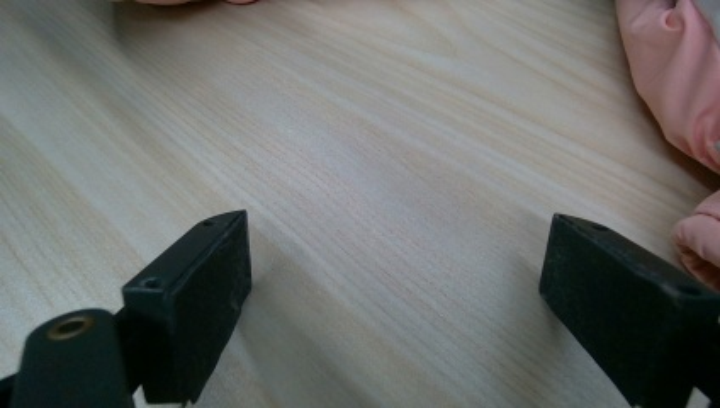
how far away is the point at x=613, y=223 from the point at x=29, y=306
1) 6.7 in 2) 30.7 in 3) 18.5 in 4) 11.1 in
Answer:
1
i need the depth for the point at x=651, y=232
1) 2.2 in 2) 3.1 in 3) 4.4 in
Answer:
3
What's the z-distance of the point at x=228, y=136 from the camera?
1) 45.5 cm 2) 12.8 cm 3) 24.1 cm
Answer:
2
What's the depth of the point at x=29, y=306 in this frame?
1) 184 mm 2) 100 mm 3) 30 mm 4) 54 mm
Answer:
2
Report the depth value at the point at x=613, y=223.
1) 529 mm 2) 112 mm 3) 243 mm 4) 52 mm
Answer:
2
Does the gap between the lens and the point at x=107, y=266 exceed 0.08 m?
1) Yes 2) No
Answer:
1
